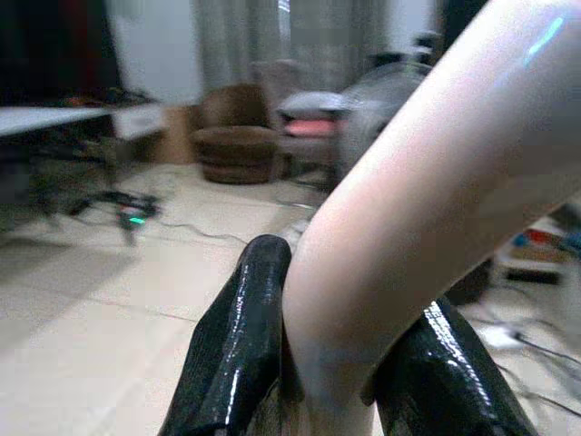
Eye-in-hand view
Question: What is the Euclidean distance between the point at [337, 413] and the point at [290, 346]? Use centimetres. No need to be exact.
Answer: Roughly 2 centimetres.

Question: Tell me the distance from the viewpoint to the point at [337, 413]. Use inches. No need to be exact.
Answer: Roughly 3 inches.

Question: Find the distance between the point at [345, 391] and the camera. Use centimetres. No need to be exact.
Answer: Roughly 6 centimetres.

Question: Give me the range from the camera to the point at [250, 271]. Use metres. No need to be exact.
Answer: Roughly 0.07 metres.

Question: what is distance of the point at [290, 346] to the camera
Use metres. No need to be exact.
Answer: Roughly 0.06 metres.

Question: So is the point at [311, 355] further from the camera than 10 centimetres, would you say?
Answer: No.

